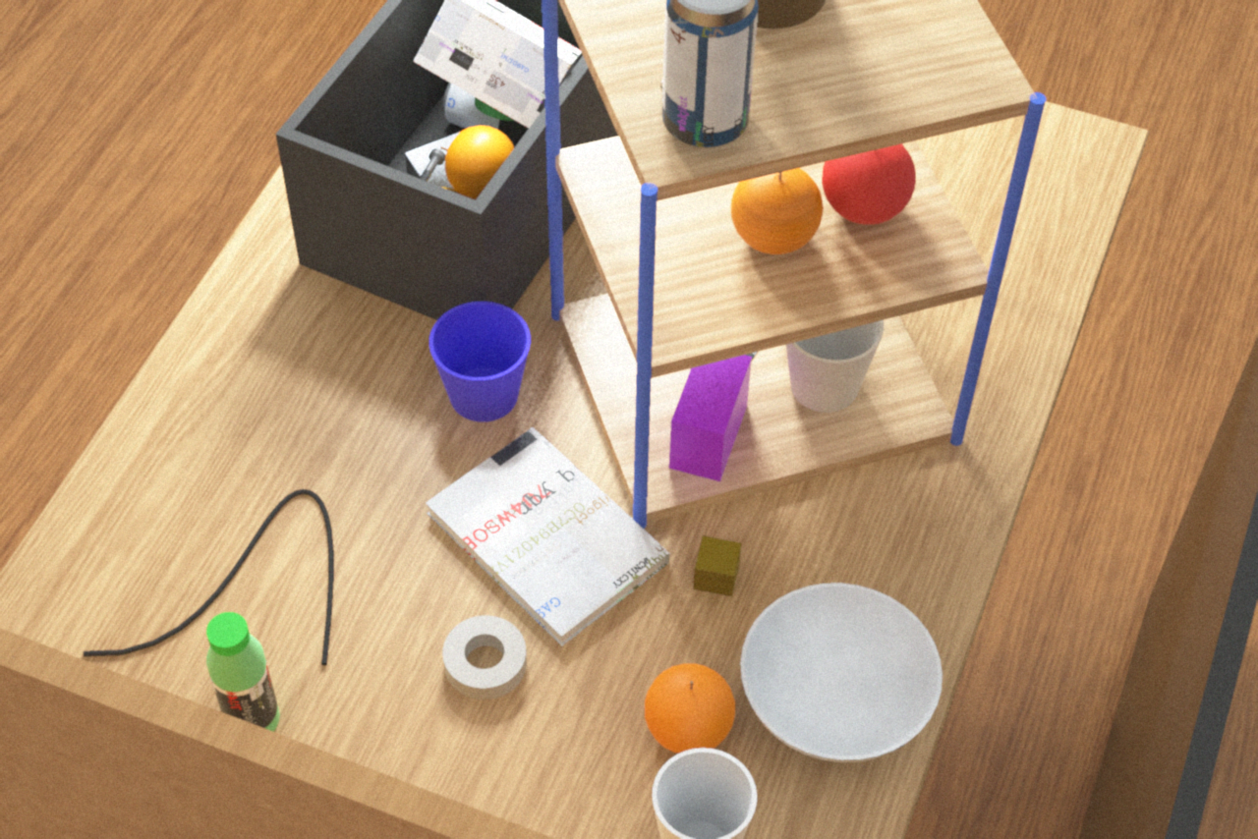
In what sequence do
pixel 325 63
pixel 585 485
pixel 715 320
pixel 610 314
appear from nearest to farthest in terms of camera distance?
pixel 715 320 → pixel 585 485 → pixel 610 314 → pixel 325 63

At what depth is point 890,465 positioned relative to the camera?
5.780ft

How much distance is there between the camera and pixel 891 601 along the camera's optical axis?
5.343ft

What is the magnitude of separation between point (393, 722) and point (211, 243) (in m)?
1.48

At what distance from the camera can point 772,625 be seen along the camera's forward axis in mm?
1633

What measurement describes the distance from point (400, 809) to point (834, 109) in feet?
2.00

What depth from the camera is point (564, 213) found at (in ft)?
6.21

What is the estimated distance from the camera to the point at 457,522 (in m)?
1.70

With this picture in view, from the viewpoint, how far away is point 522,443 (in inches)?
68.92

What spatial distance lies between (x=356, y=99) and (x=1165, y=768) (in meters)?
0.90

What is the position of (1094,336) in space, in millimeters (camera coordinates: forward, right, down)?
(2855, 647, -115)

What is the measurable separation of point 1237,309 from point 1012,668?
0.69m

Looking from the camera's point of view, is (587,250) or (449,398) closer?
(449,398)

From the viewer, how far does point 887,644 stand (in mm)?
1639

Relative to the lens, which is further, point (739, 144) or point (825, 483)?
point (825, 483)

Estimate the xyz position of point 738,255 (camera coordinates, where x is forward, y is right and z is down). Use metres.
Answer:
(1.619, 0.086, -0.129)

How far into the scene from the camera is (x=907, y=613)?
63.87 inches

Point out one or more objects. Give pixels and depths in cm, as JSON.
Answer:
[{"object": "cup", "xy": [481, 354], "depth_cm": 180.3}, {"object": "block", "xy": [710, 417], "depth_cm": 168.8}]
